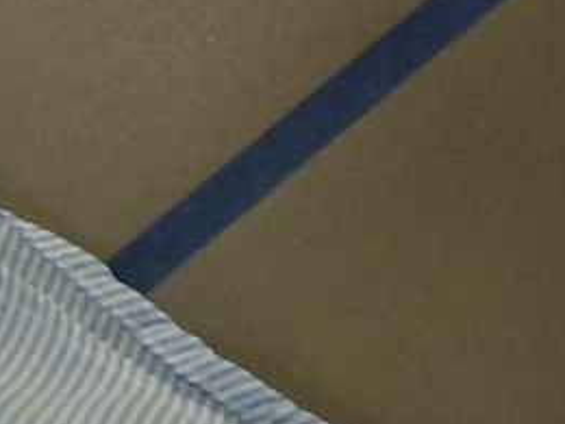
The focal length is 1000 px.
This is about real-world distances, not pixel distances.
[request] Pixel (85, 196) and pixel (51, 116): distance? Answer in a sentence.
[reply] I'd say 0.7 inches.
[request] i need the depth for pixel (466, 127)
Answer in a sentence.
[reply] It's roughly 7.6 inches from the lens.
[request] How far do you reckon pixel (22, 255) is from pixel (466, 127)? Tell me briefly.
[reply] Somewhere around 3.4 inches.
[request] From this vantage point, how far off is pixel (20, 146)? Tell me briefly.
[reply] 7.7 inches from the camera.
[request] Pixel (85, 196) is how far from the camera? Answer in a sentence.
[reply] I'd estimate 7.5 inches.
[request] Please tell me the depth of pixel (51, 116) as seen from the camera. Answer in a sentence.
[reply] Its depth is about 7.7 inches.
